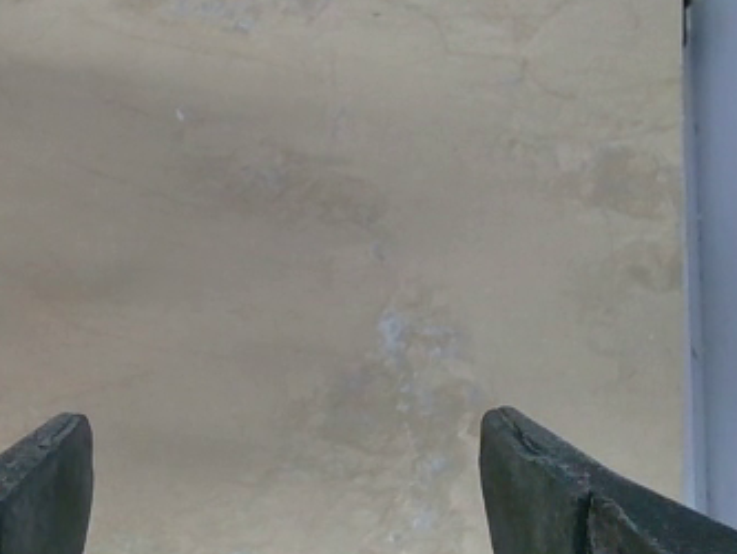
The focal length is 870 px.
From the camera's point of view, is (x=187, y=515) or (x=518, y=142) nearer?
(x=187, y=515)

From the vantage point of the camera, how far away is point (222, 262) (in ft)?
1.529

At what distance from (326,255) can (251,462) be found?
11.8 cm

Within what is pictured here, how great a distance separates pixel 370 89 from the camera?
20.26 inches

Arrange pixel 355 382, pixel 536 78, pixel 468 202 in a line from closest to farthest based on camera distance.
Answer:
1. pixel 355 382
2. pixel 468 202
3. pixel 536 78

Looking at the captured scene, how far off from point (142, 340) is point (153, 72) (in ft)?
0.537

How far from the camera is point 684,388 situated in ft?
1.528

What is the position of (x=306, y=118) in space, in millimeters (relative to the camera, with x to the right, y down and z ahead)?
(-36, -90, 503)

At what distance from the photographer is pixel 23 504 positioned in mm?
106

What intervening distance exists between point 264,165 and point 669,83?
0.800ft

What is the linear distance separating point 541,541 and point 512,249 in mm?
377

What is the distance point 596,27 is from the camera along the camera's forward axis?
54.4 cm

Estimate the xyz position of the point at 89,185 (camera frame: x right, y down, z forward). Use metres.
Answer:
(-0.155, -0.051, 0.476)

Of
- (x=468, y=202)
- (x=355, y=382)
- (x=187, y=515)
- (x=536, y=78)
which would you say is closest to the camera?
(x=187, y=515)

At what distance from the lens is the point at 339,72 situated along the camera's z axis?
1.695 ft

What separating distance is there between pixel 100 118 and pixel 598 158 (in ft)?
0.933

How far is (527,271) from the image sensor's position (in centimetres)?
48.1

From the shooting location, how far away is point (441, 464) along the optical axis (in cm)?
43.7

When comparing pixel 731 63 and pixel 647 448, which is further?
pixel 731 63

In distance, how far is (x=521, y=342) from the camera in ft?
1.527

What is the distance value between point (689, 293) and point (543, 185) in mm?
98

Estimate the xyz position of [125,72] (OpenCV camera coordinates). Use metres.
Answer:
(-0.142, -0.119, 0.504)

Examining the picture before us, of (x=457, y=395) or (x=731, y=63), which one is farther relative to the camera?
(x=731, y=63)
